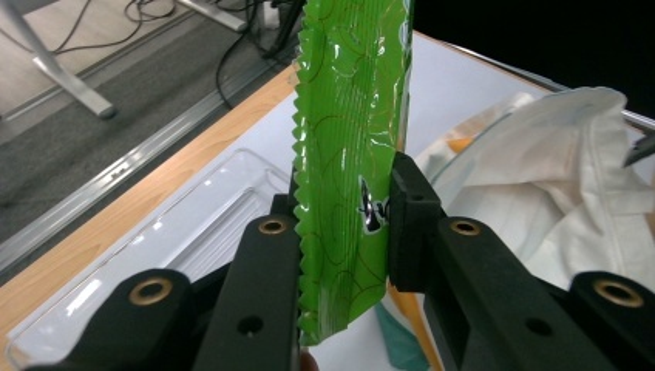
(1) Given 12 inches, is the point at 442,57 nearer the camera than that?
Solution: no
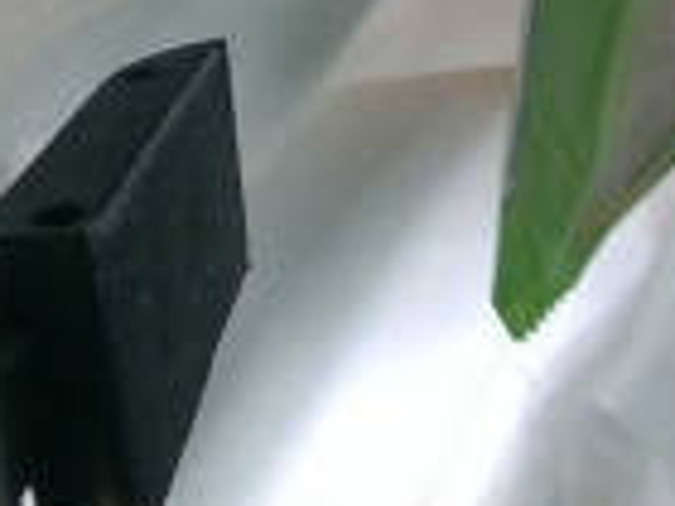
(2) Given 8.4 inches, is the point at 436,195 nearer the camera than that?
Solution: no
